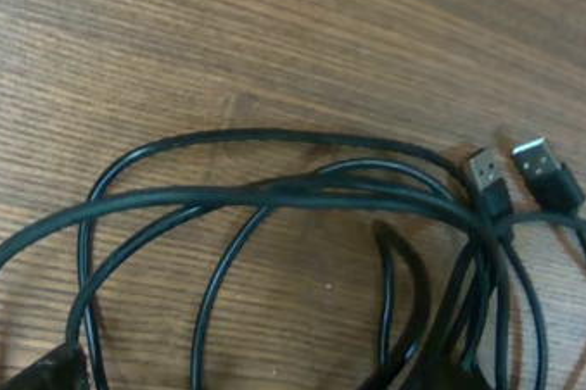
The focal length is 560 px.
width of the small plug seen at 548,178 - 1.5 centimetres
